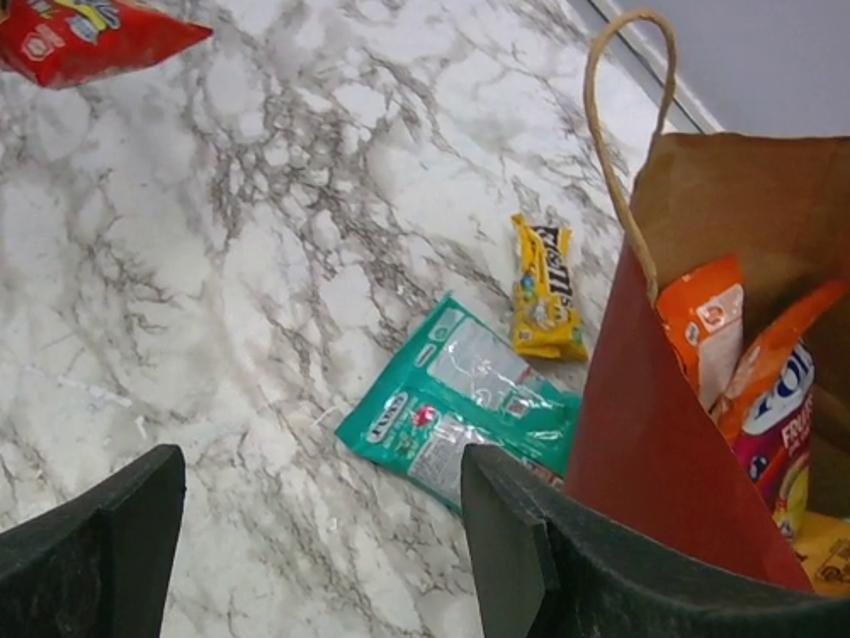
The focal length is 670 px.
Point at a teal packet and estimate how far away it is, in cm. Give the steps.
Pixel: (454, 388)
Opposite edges: (422, 487), (523, 359)
Size in pixels = sqrt((523 - 422)**2 + (487 - 359)**2) = 163 px
Physical size ~ 11.3 cm
Depth = focal length * physical size / size in pixels = 670 * 11.3 / 163 = 46.4 cm
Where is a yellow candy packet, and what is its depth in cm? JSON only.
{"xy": [548, 332], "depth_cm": 48.4}
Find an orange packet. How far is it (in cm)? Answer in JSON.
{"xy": [699, 307], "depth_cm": 37.3}
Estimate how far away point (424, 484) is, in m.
0.453
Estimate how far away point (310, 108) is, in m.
0.611
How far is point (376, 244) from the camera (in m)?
0.551
